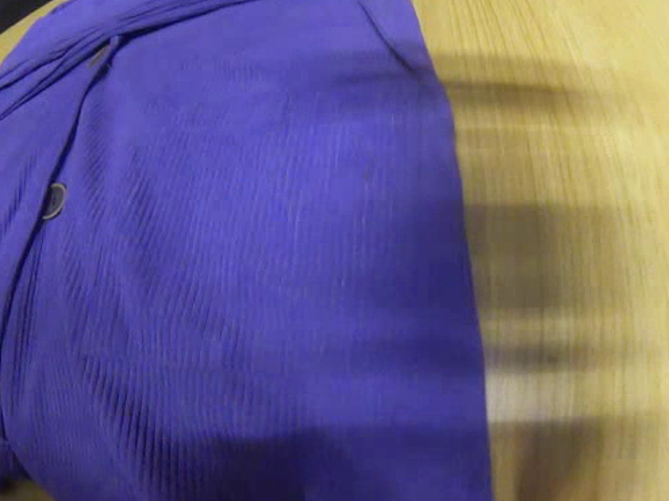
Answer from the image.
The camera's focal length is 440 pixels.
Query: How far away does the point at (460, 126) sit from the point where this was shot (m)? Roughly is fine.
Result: It's 0.16 m away.
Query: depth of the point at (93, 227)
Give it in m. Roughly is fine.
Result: Maybe 0.16 m.
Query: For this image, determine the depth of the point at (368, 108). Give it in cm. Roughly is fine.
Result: Close to 16 cm.
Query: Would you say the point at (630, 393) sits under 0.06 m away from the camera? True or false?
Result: False.
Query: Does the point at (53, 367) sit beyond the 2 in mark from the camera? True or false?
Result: True.
